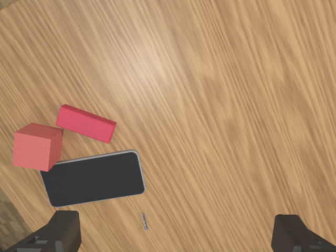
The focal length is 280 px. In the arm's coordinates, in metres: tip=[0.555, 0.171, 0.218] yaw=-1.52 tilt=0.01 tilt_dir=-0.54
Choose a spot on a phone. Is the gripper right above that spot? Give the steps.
Phone: pixel (94, 178)
Going straight down, the gripper lands at: (170, 95)
Gap right in the image ≈ -0.114 m
Gap up in the image ≈ -0.128 m
Image right, in the arm's axes = (cos(yaw), sin(yaw)) = (cos(-1.52), sin(-1.52)) = (0.051, -0.999)
Image up, in the arm's axes = (-sin(yaw), cos(yaw)) = (0.999, 0.051)
Move = gap right × image right + gap up × image up = -0.114 × (0.051, -0.999) + (-0.128) × (0.999, 0.051) = (-0.134, 0.107) m
New position = tip + move = (0.555, 0.171) + (-0.134, 0.107) = (0.421, 0.278) m
Length of the move = √((-0.134)² + 0.107²) = 0.171 m
Lined up (within 0.02 m)? 0.171 ≥ 0.02, so no
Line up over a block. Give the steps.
Block: pixel (85, 123)
Going straight down, the gripper lands at: (170, 95)
Gap right in the image ≈ -0.118 m
Gap up in the image ≈ -0.038 m
Image right, in the arm's axes = (cos(yaw), sin(yaw)) = (cos(-1.52), sin(-1.52)) = (0.051, -0.999)
Image up, in the arm's axes = (-sin(yaw), cos(yaw)) = (0.999, 0.051)
Move = gap right × image right + gap up × image up = -0.118 × (0.051, -0.999) + (-0.038) × (0.999, 0.051) = (-0.044, 0.116) m
New position = tip + move = (0.555, 0.171) + (-0.044, 0.116) = (0.511, 0.287) m
Length of the move = √((-0.044)² + 0.116²) = 0.124 m
Already lined up (within 0.02 m)? 0.124 ≥ 0.02, so no
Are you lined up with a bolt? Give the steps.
Bolt: pixel (145, 222)
Going straight down, the gripper lands at: (170, 95)
Gap right in the image ≈ -0.038 m
Gap up in the image ≈ -0.207 m
Image right, in the arm's axes = (cos(yaw), sin(yaw)) = (cos(-1.52), sin(-1.52)) = (0.051, -0.999)
Image up, in the arm's axes = (-sin(yaw), cos(yaw)) = (0.999, 0.051)
Move = gap right × image right + gap up × image up = -0.038 × (0.051, -0.999) + (-0.207) × (0.999, 0.051) = (-0.209, 0.027) m
New position = tip + move = (0.555, 0.171) + (-0.209, 0.027) = (0.346, 0.198) m
Length of the move = √((-0.209)² + 0.027²) = 0.211 m
Lined up (within 0.02 m)? 0.211 ≥ 0.02, so no
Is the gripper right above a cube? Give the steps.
Cube: pixel (37, 146)
Going straight down, the gripper lands at: (170, 95)
Gap right in the image ≈ -0.176 m
Gap up in the image ≈ -0.063 m
Image right, in the arm's axes = (cos(yaw), sin(yaw)) = (cos(-1.52), sin(-1.52)) = (0.051, -0.999)
Image up, in the arm's axes = (-sin(yaw), cos(yaw)) = (0.999, 0.051)
Move = gap right × image right + gap up × image up = -0.176 × (0.051, -0.999) + (-0.063) × (0.999, 0.051) = (-0.072, 0.173) m
New position = tip + move = (0.555, 0.171) + (-0.072, 0.173) = (0.483, 0.344) m
Length of the move = √((-0.072)² + 0.173²) = 0.187 m
Lined up (within 0.02 m)? 0.187 ≥ 0.02, so no
